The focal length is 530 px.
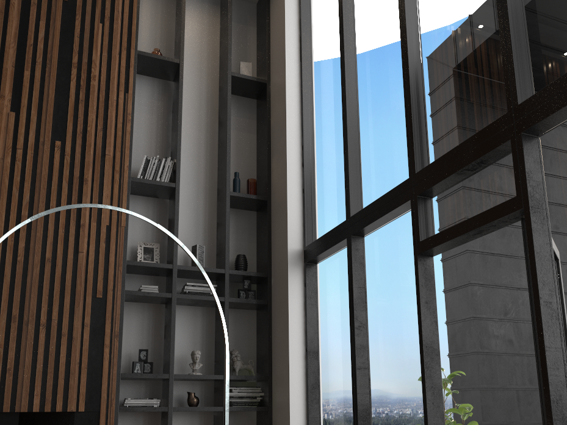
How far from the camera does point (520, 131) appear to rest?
9.22 ft

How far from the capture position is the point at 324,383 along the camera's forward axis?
4.55 m

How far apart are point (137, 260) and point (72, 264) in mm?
795

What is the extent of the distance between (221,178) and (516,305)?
13.1ft

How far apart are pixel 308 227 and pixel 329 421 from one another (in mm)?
1817

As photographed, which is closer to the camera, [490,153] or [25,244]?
[490,153]

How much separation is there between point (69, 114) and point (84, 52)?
0.67 metres

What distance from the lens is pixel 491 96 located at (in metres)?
3.21

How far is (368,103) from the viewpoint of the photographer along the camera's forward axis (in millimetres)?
4546

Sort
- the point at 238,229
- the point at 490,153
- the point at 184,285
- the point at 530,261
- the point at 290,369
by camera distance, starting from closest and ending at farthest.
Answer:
the point at 530,261
the point at 490,153
the point at 290,369
the point at 184,285
the point at 238,229

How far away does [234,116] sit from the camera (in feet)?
20.3

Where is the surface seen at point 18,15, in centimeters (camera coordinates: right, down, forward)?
(-237, -174, 507)

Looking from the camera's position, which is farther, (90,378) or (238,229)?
(238,229)

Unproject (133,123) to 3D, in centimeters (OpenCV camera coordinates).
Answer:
(-145, -84, 532)

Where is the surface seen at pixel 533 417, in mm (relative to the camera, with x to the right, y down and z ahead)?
(3022, 2465, 6209)

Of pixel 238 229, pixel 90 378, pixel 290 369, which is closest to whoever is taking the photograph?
pixel 90 378

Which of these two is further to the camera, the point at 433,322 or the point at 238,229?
the point at 238,229

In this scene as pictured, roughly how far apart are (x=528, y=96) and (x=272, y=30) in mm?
3894

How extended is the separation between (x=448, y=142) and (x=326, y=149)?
1.79m

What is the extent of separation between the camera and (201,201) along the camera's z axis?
5688mm

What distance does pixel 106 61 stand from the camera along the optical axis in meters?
5.24

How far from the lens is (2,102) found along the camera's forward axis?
4.73m

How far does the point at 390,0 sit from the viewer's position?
4.46 meters
